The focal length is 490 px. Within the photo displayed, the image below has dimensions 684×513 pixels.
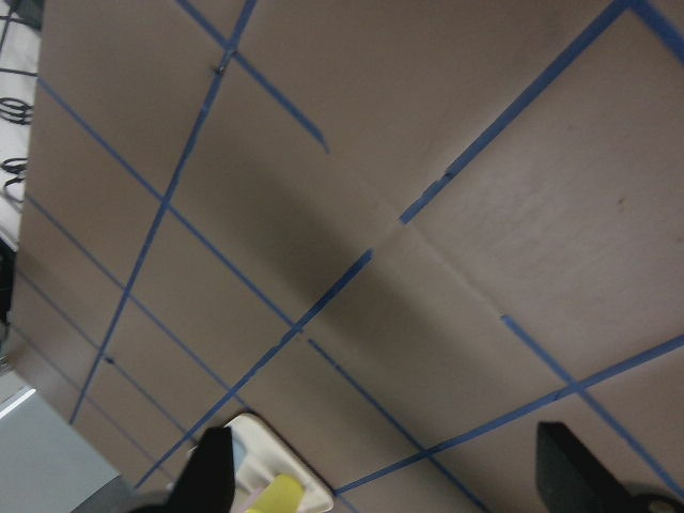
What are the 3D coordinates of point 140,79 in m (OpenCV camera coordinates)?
(-0.233, -0.195, 0.553)

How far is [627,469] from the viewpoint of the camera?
0.512 metres

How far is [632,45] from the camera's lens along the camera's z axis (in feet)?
1.079

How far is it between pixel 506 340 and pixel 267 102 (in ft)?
1.106

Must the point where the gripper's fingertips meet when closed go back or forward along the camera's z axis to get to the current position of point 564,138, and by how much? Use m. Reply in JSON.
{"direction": "forward", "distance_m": 0.219}

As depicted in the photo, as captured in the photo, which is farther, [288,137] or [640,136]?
[288,137]

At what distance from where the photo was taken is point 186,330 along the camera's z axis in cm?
77.9

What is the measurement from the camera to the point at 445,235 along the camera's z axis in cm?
47.1

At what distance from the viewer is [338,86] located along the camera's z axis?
445mm

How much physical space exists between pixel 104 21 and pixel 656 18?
20.61 inches

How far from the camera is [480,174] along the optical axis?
1.394ft

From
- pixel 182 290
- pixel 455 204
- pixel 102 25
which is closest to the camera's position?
pixel 455 204

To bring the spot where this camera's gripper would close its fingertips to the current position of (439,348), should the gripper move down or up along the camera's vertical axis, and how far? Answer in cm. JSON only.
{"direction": "down", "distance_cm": 4.6}

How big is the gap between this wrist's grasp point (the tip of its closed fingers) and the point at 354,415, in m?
0.552

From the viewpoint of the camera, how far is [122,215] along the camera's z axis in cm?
70.2

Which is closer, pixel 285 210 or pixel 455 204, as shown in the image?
pixel 455 204

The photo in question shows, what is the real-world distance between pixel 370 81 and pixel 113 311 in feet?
2.160

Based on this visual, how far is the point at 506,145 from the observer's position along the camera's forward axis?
402 mm

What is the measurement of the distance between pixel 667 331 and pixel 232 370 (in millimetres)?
588

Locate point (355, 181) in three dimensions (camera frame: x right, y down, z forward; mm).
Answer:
(7, -71, 488)

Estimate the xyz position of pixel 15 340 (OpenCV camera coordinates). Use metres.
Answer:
(-0.796, 0.208, 1.175)

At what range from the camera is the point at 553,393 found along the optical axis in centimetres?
50.6

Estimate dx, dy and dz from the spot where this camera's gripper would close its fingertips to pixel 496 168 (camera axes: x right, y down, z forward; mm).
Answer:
(114, -132, 256)

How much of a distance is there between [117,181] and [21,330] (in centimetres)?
68.5

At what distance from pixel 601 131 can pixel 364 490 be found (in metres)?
0.635

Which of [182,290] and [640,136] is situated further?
[182,290]

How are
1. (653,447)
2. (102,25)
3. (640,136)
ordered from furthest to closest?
(102,25) → (653,447) → (640,136)
